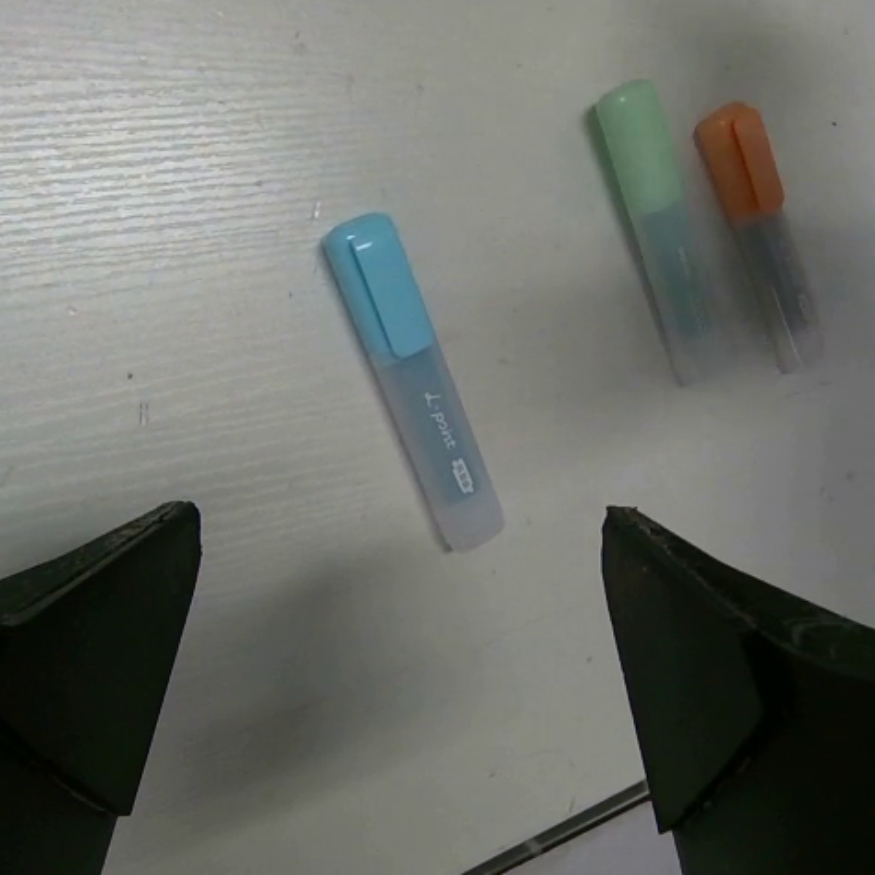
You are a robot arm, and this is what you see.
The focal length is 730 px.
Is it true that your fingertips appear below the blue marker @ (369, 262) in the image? Yes
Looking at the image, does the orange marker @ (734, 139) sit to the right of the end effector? Yes
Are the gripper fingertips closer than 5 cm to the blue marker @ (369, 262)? No
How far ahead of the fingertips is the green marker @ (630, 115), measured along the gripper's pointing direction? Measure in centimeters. 17.1
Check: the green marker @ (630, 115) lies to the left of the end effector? No
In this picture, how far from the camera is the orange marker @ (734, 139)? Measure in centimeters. 28.2
